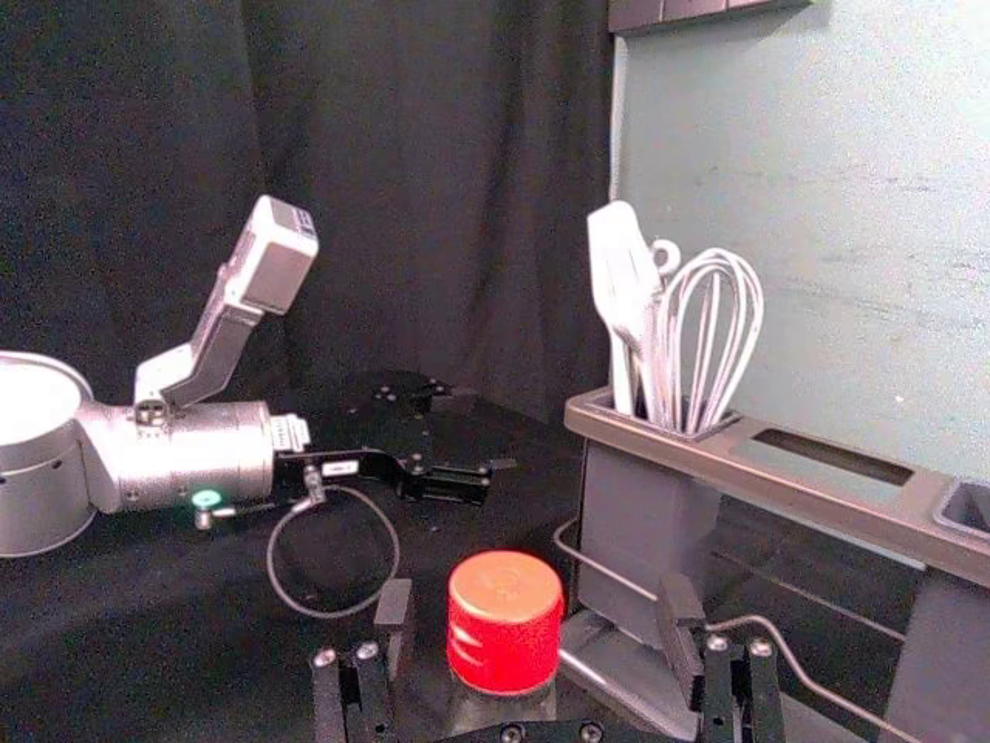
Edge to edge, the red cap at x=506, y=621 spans 28 mm.
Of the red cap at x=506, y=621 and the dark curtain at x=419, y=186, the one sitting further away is the dark curtain.
